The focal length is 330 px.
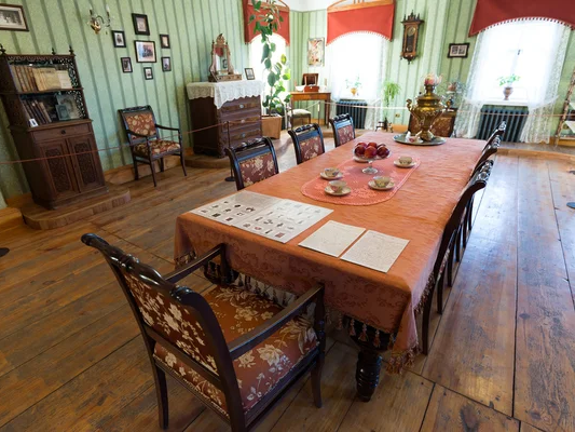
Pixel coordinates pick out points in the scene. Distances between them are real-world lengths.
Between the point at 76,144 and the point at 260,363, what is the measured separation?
3373 mm

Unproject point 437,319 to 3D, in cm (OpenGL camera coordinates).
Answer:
(89, -61, -196)

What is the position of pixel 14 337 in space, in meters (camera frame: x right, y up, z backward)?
(-1.59, -0.71, -1.85)

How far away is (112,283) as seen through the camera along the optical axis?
2.29 meters

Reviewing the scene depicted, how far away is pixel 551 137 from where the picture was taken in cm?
562

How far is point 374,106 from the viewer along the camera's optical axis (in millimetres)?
6915

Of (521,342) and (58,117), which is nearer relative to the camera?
(521,342)

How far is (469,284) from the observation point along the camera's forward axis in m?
2.26

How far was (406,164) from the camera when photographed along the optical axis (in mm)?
2256

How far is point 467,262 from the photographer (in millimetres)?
2507

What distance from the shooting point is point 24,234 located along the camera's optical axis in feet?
9.89

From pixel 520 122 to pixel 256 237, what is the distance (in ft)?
20.5

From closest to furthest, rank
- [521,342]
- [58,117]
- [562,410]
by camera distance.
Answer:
[562,410] → [521,342] → [58,117]

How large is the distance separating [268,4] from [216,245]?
223 inches

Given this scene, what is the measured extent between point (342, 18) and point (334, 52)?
635mm

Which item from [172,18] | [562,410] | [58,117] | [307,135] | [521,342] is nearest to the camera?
[562,410]

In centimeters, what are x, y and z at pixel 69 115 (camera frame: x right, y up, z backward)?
(-236, 109, -345)

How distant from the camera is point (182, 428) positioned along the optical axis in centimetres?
137

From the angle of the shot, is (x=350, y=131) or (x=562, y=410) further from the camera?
(x=350, y=131)

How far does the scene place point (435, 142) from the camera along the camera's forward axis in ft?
9.45

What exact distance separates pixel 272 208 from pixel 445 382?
1.16 m

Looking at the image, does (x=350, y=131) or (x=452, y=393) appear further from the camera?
(x=350, y=131)

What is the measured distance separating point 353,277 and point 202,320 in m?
0.56
